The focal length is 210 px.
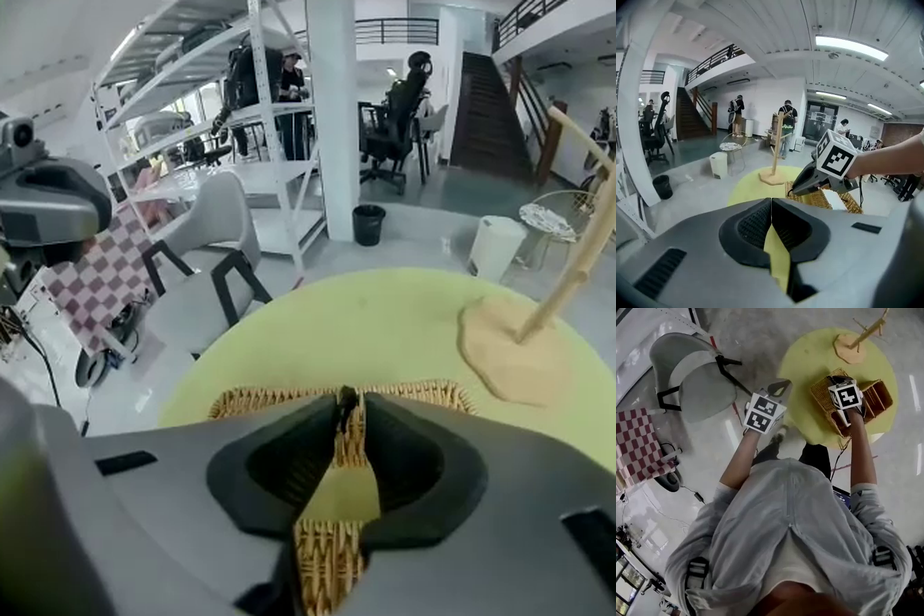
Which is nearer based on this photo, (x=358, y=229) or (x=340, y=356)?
(x=340, y=356)

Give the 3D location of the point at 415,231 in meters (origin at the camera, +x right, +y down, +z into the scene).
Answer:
(0.856, -0.628, 1.466)

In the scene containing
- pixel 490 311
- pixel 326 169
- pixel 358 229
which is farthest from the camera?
pixel 358 229

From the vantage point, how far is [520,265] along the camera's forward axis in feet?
3.465

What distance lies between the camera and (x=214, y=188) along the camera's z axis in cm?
71.3

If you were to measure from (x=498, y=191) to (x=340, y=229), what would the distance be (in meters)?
1.799

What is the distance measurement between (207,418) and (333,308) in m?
0.204

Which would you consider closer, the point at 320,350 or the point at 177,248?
the point at 320,350

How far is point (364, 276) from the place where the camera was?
1.025 ft

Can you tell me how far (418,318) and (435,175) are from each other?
2.449 m

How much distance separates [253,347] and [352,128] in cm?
150.7

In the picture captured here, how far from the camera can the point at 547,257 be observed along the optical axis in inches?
35.52

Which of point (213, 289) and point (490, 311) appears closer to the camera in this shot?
point (490, 311)

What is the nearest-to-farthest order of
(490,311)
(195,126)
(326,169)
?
(490,311) → (195,126) → (326,169)

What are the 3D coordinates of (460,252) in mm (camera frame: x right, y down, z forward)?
(1202, -441, 1329)

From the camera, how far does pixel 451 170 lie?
6.137 feet

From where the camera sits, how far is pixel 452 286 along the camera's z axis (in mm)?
260

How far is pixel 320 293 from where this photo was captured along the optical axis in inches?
12.18

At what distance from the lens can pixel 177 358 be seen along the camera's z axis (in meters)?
1.254

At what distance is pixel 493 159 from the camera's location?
5.946 feet

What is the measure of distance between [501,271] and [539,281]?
0.428 metres

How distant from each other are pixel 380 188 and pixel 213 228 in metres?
1.490

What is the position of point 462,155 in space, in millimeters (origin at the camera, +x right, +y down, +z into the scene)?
(2105, -2201, 1977)
